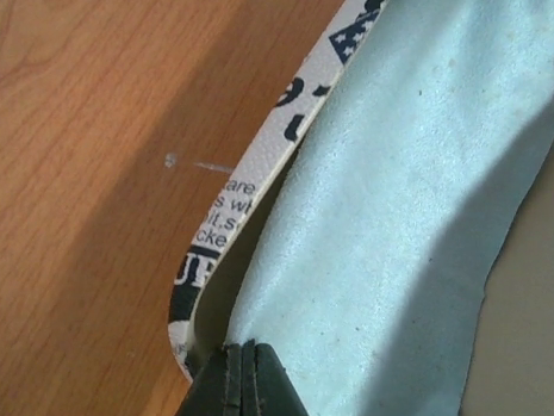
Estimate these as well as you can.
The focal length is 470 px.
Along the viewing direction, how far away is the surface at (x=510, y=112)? About 5.0 inches.
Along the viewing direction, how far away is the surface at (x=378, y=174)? About 4.3 inches.
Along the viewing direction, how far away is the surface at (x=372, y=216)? About 4.3 inches.
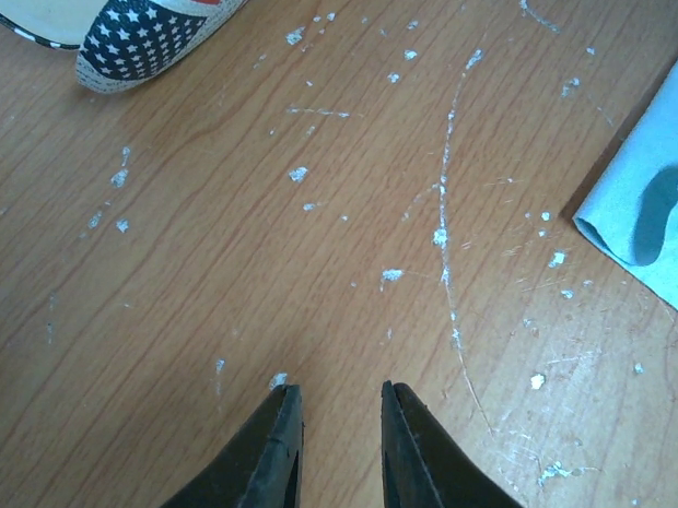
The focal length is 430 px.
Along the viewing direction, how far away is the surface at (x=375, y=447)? About 4.9 inches.
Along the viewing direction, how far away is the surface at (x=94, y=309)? About 5.1 inches.
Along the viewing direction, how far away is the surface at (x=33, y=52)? About 6.0 inches.
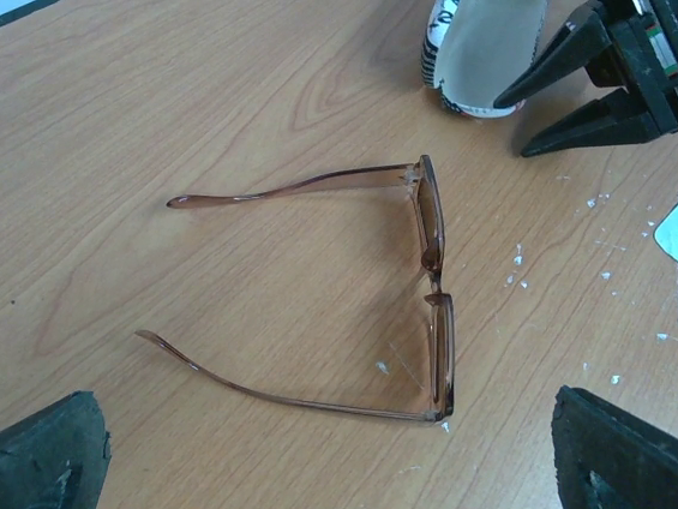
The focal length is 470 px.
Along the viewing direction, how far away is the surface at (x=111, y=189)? About 10.6 inches.
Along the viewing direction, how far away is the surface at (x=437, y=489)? About 8.9 inches.
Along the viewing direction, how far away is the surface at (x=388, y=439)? About 9.2 inches.
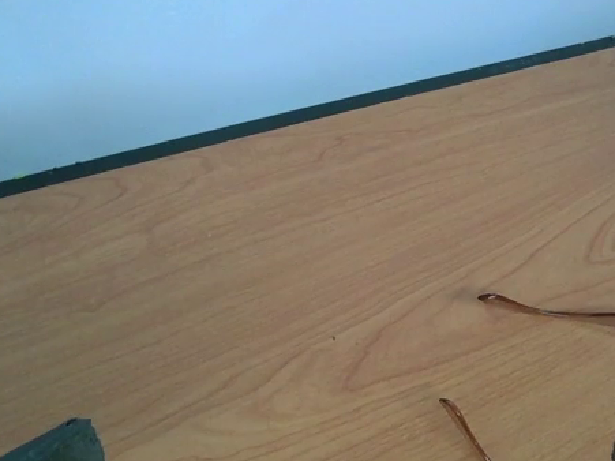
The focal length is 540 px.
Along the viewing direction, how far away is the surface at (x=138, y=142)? About 16.8 inches.
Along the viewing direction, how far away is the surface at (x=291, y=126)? About 16.9 inches.
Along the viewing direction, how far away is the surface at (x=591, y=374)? About 12.0 inches.
